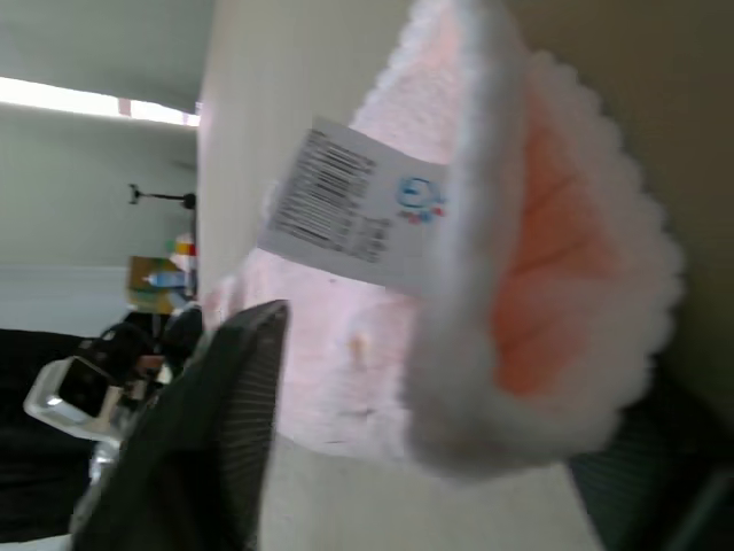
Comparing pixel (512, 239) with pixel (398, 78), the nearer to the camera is pixel (512, 239).
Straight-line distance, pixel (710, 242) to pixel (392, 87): 102 mm.
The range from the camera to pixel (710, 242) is 76 mm.
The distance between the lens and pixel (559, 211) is 86 mm.
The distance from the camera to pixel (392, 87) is 147 mm.
